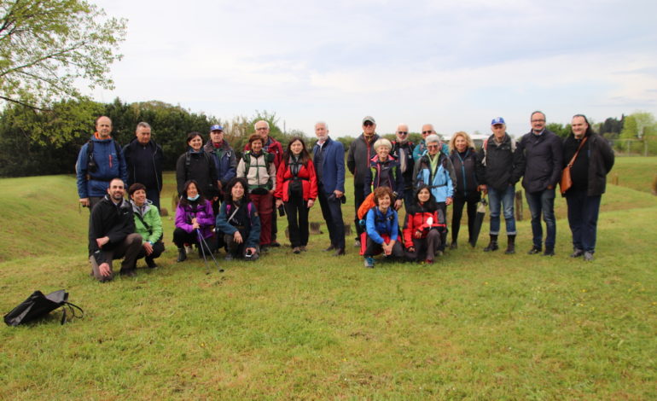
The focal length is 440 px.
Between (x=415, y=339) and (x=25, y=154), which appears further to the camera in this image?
(x=25, y=154)

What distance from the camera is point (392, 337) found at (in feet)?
14.4

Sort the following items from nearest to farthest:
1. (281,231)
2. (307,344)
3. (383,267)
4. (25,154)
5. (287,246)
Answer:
(307,344) → (383,267) → (287,246) → (281,231) → (25,154)

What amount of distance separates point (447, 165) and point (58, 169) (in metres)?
34.8

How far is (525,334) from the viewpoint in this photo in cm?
439

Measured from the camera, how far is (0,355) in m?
4.06

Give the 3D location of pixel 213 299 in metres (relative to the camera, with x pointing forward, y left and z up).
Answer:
(5.48, 1.42, -1.23)

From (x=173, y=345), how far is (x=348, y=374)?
176 centimetres

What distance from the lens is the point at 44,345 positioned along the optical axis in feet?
14.0

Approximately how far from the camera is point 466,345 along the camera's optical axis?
13.7 ft

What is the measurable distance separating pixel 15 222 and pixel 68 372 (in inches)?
524

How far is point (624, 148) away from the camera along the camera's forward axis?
51.4 metres

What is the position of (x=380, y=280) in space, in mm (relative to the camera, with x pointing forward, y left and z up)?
(6219, -724, -1119)

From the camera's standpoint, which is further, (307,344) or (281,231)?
(281,231)

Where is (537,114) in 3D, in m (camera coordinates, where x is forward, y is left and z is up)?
(7.31, -3.44, 1.41)

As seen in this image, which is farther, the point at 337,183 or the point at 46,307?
the point at 337,183

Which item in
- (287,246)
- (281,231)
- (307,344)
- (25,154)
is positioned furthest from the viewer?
(25,154)

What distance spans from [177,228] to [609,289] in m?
6.41

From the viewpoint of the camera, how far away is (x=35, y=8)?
16.2 m

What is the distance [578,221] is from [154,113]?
116 feet

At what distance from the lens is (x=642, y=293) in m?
5.41

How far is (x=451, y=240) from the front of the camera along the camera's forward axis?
888 centimetres

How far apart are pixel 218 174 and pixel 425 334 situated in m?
5.10
